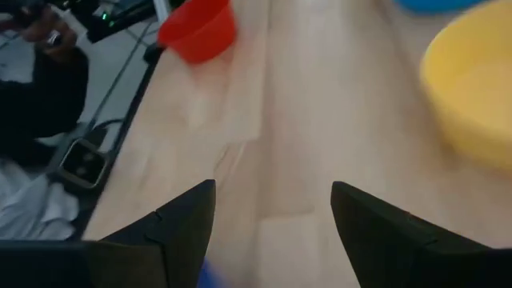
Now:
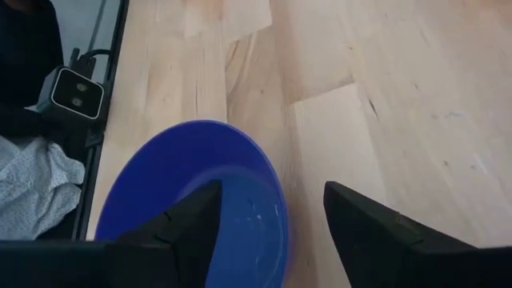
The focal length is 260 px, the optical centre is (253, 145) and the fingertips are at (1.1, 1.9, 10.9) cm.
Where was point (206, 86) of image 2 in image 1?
[195, 179]
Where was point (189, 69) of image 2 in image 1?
[185, 158]
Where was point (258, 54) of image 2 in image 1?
[243, 162]
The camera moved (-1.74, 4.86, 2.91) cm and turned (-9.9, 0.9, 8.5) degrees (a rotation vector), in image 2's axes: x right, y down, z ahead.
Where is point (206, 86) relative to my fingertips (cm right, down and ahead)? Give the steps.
Match in image 1: (195, 179)
Lens distortion: small
Corrected for the turn = (195, 179) rotated by (9.9, -0.9, -8.5) degrees = (194, 143)
Shift in y = 143 - 86 = 57 px
Pixels from centre = 143 - 145 = -2 px
Depth = (focal length * move down - pixels from centre * move ahead) / shift = (260 * 4.86 - (-2) * 2.91) / 57 = (1263.6 - (-5.82)) / 57 = 1269.42 / 57 = 22.3 cm
Right of the camera = (x - centre x) * depth / focal length = (206 - 253) * 22.3 / 260 = -4.0 cm
Down from the camera = (y - centre y) * depth / focal length = (86 - 145) * 22.3 / 260 = -5.1 cm
From the fingertips = (right, down, depth) - fingertips = (-4.0, -5.1, 22.3) - (1.1, 1.9, 10.9) = (-5.1, -7.0, 11.4) cm
Is that point where the fingertips would close? no
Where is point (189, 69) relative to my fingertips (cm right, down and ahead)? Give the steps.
Match in image 1: (185, 158)
Lens distortion: small
Corrected for the turn = (185, 158) rotated by (9.9, -0.9, -8.5) degrees = (180, 123)
Shift in y = 123 - 69 = 54 px
Pixels from centre = 123 - 145 = -22 px
Depth = (focal length * move down - pixels from centre * move ahead) / shift = (260 * 4.86 - (-22) * 2.91) / 54 = (1263.6 - (-64.02)) / 54 = 1327.62 / 54 = 24.6 cm
Right of the camera = (x - centre x) * depth / focal length = (189 - 253) * 24.6 / 260 = -6.1 cm
Down from the camera = (y - centre y) * depth / focal length = (69 - 145) * 24.6 / 260 = -7.2 cm
From the fingertips = (right, down, depth) - fingertips = (-6.1, -7.2, 24.6) - (1.1, 1.9, 10.9) = (-7.2, -9.1, 13.7) cm
Is that point where the fingertips would close? no
